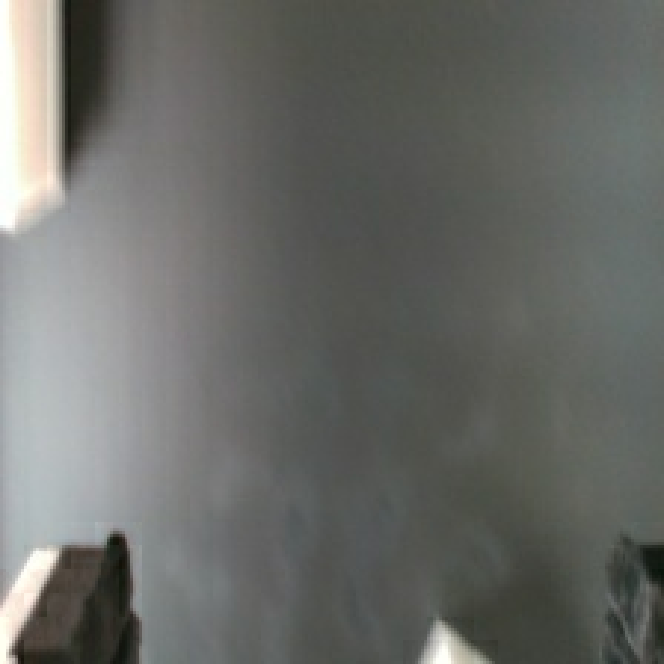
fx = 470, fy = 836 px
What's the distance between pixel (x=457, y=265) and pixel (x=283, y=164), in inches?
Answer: 2.8 in
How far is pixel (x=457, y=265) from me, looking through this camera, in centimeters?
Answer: 18.2 cm
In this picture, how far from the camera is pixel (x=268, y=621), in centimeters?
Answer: 21.3 cm
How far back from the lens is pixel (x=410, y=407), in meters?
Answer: 0.193 m
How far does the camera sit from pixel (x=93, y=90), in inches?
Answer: 6.8 in
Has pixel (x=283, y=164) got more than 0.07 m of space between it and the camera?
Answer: Yes
